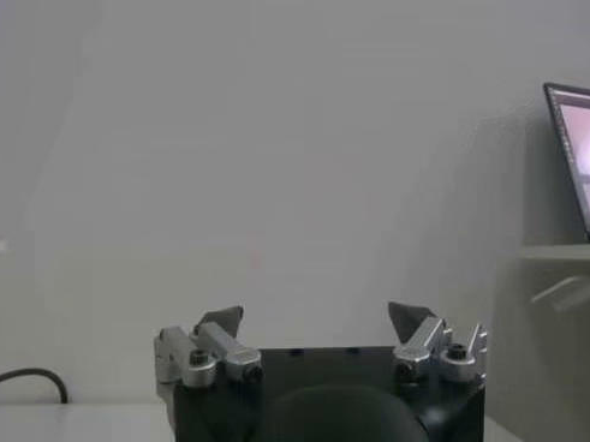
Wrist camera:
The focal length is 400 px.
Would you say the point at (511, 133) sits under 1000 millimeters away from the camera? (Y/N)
Y
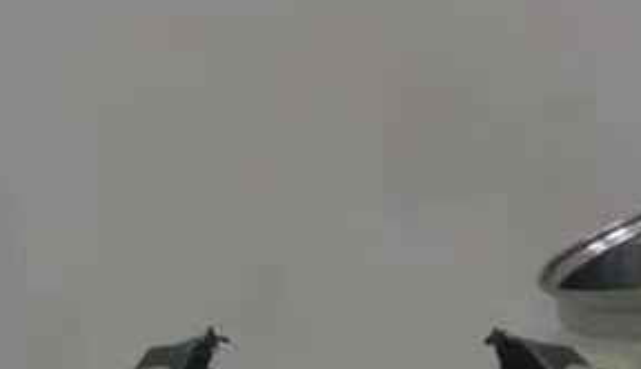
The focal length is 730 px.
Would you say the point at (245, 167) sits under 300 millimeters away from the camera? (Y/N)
N
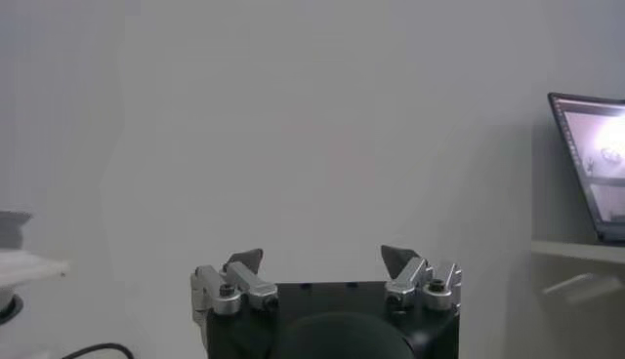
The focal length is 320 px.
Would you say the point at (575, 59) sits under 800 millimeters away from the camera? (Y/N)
Y
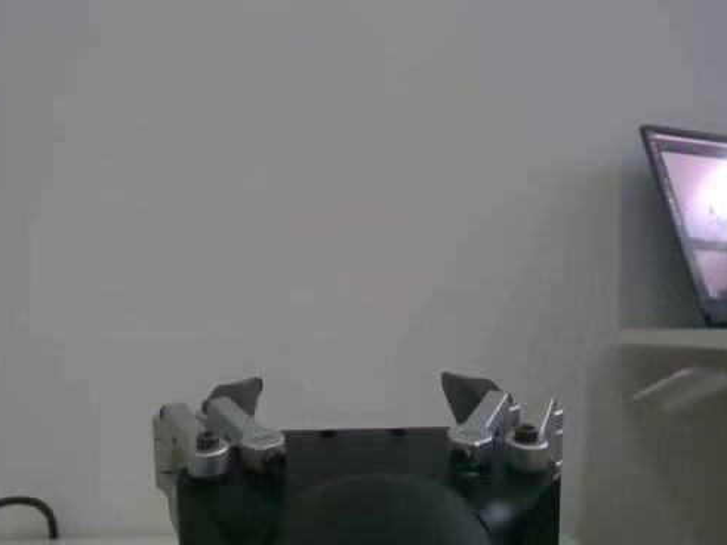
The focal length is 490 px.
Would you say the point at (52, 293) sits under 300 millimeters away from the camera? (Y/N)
N
